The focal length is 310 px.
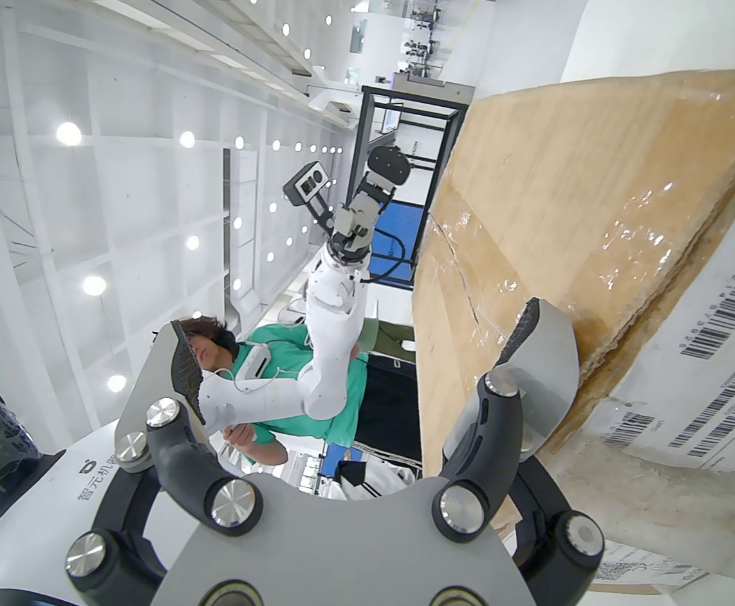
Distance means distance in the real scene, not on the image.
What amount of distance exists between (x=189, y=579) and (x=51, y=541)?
0.448 metres

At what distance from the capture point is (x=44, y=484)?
34.3cm

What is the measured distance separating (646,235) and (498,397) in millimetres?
63

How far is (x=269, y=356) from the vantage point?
1013 mm

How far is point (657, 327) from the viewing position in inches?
3.18

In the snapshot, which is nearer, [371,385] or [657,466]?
[657,466]

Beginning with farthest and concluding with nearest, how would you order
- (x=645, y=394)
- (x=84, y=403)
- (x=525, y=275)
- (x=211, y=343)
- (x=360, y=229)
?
1. (x=84, y=403)
2. (x=211, y=343)
3. (x=360, y=229)
4. (x=525, y=275)
5. (x=645, y=394)

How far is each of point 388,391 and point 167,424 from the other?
995 mm

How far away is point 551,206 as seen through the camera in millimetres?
125

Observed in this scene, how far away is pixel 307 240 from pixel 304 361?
5.839 meters

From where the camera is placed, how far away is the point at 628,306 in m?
0.084

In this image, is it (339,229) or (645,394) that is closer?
(645,394)

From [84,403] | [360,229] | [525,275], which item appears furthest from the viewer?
[84,403]

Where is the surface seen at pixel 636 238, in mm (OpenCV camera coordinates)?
(77, -18, 86)

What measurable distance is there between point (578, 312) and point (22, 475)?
67.6cm

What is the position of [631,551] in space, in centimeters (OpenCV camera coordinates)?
(13.2, 12.4, 14.4)

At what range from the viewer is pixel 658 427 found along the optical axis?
0.097 m

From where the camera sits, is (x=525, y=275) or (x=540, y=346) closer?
(x=540, y=346)

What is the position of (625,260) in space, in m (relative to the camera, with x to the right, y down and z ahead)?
(0.075, -0.012, 0.088)

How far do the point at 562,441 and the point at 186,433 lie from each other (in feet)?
0.381

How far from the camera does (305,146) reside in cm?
589.8

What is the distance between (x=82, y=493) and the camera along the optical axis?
333 millimetres

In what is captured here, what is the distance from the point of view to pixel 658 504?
0.109 metres
